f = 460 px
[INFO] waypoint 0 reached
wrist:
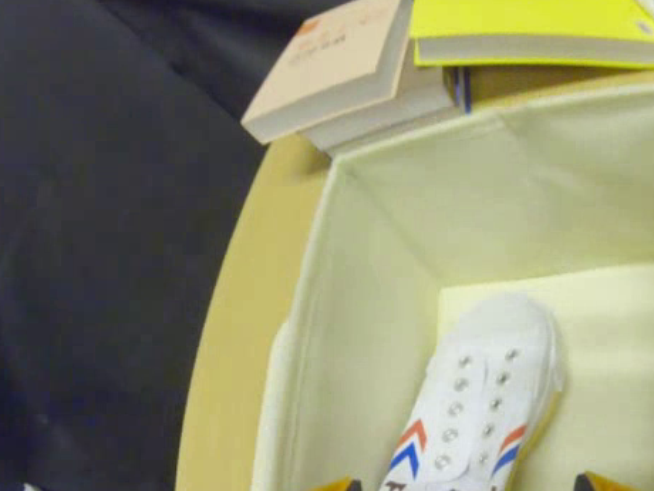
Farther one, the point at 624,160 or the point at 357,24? The point at 357,24.
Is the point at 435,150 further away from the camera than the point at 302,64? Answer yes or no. No.
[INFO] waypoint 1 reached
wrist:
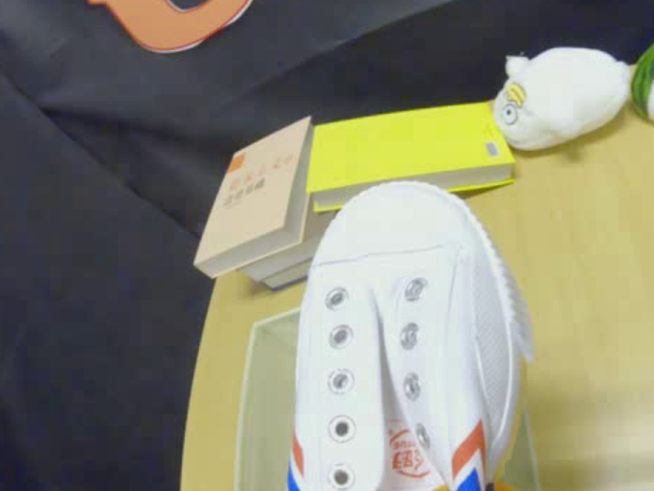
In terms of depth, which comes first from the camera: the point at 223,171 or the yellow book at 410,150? The yellow book at 410,150.
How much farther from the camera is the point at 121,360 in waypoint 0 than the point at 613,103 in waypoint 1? 26.6 cm.
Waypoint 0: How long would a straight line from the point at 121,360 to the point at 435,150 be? 71.4 cm.
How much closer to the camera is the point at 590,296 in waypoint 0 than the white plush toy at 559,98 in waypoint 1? 21.5 cm.
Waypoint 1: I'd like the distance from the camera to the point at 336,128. 67.2 cm.
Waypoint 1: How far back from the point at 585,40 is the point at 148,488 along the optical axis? 16.5 cm.
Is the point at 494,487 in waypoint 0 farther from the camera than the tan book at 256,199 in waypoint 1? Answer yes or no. No.
